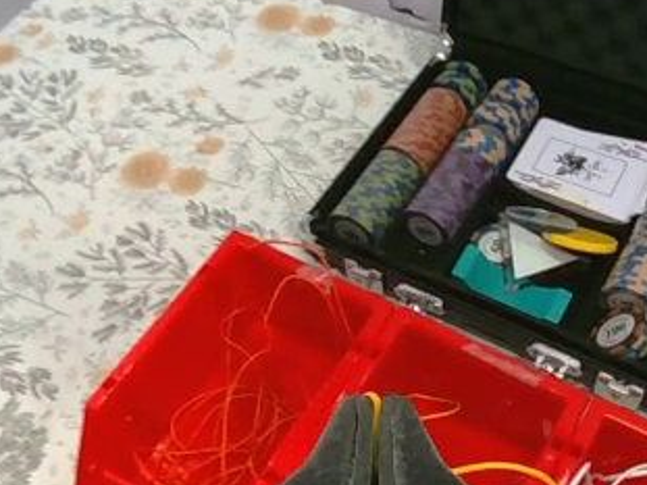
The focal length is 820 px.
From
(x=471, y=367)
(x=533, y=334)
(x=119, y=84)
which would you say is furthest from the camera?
(x=119, y=84)

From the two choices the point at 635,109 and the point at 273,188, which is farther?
the point at 273,188

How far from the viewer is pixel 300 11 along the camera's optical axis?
773mm

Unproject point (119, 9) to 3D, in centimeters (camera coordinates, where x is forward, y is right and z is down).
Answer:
(81.1, -19.2, -22.0)

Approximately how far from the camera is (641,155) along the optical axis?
576 millimetres

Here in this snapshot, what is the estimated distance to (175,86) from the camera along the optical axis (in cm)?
73.2

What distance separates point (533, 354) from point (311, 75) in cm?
33.7

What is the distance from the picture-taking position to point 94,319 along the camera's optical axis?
1.942 feet

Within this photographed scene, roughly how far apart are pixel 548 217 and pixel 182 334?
10.16 inches

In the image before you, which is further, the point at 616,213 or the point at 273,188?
the point at 273,188

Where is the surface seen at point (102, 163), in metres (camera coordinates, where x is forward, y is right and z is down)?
(0.687, -0.178, -0.063)

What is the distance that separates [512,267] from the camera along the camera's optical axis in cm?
53.4

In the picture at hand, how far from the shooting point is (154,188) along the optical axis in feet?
2.17

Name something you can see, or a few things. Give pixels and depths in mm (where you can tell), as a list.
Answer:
- yellow cable (508, 467)
- red tray (146, 479): 500 mm

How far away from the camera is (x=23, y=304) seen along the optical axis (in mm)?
609

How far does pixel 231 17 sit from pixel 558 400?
50.5 centimetres

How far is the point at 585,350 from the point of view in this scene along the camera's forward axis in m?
0.48

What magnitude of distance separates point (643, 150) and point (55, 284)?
0.44 metres
